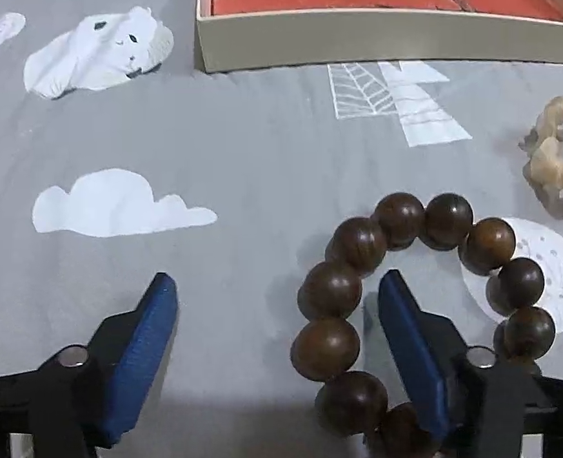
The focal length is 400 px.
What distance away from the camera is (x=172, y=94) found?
7.85 inches

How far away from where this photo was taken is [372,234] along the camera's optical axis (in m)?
0.135

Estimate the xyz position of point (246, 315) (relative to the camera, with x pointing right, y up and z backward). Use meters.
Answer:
(-0.012, -0.029, -0.133)

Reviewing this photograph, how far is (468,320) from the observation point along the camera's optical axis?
0.425 ft

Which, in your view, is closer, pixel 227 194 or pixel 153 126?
pixel 227 194

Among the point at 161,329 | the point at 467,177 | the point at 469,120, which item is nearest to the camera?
the point at 161,329

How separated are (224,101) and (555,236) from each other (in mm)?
174

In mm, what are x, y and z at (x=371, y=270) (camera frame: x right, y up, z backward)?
(32, -15, -138)

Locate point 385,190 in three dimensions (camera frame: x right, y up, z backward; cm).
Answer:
(4.4, 1.5, -16.3)

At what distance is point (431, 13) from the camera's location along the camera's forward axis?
0.190 m

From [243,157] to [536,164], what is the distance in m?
0.138

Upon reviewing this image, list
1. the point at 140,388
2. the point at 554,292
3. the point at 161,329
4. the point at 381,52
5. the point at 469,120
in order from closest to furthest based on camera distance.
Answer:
the point at 140,388
the point at 161,329
the point at 554,292
the point at 469,120
the point at 381,52

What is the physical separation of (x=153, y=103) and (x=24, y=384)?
0.163 metres

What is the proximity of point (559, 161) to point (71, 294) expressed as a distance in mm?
214

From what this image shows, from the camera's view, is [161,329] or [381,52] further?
[381,52]

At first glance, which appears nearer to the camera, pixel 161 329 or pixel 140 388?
pixel 140 388

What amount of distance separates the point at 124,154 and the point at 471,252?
15.6 centimetres

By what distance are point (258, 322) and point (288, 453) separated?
0.045 metres

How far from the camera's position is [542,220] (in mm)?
151

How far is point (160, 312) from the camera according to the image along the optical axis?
0.106 meters

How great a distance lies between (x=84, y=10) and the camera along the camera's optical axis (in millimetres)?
262

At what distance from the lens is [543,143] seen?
0.520 ft

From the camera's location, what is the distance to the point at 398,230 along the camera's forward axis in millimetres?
141
